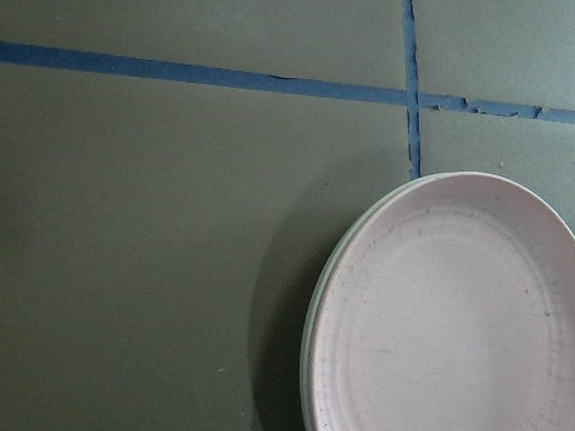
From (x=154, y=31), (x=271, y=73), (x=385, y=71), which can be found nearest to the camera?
(x=154, y=31)

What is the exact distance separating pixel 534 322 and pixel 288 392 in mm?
183

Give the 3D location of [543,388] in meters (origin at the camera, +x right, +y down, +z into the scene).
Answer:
(0.173, 0.117, 0.389)

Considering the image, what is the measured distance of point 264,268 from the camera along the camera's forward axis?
1.044 feet

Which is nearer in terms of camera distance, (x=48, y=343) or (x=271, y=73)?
(x=48, y=343)

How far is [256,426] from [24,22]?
0.238 metres

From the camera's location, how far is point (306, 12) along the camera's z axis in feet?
1.108

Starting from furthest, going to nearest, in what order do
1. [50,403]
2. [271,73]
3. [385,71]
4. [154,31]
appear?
[385,71], [271,73], [154,31], [50,403]

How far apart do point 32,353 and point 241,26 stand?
20.3 centimetres

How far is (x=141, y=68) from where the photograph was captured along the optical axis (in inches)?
11.40

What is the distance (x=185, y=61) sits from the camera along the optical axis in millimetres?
301

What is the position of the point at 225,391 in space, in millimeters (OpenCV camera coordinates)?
(-33, 94, 304)

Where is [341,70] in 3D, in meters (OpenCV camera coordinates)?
(0.033, -0.090, 0.348)

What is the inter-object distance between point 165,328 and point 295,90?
153mm

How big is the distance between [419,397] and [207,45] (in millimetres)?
242

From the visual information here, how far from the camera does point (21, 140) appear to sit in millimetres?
261

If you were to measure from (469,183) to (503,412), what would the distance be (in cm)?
15.5

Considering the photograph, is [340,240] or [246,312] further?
[340,240]

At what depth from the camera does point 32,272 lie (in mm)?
262

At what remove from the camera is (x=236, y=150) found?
31.3 cm

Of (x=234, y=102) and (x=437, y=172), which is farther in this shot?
(x=437, y=172)

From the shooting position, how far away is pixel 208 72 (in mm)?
307

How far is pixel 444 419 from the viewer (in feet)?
1.168
